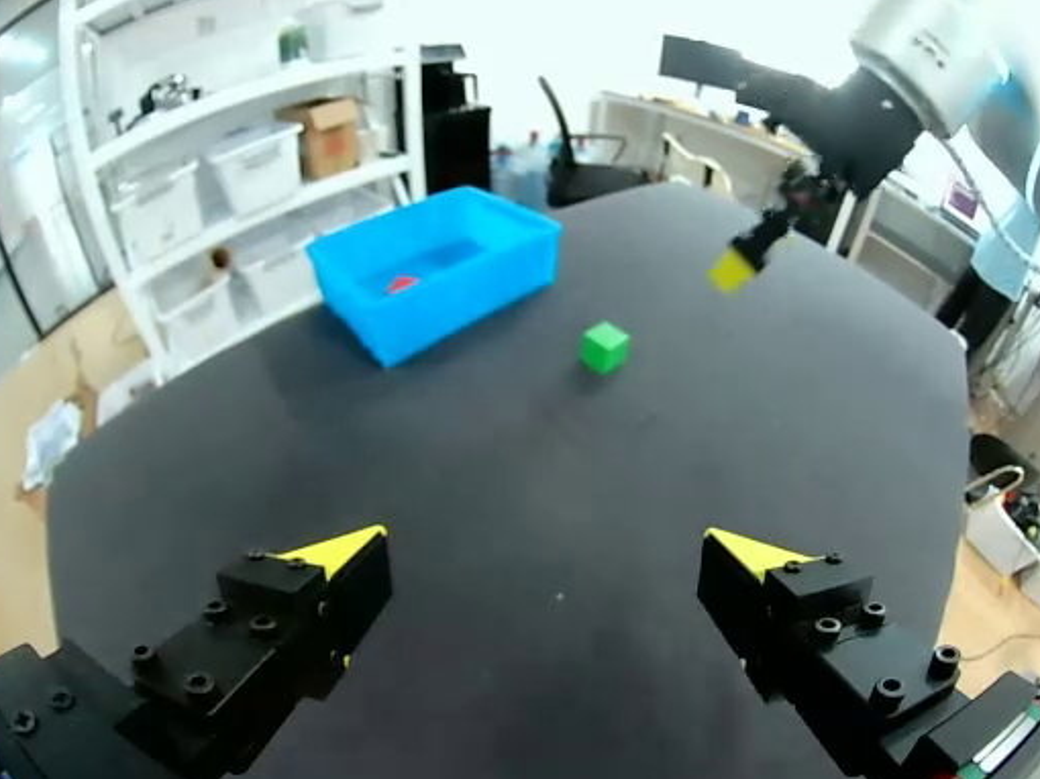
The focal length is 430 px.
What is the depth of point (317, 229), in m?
1.388
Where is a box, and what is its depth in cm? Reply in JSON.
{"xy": [453, 286], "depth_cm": 37.5}
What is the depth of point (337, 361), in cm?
37.2
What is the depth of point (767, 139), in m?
1.895
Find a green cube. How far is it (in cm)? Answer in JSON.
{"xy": [606, 349], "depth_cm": 36.4}
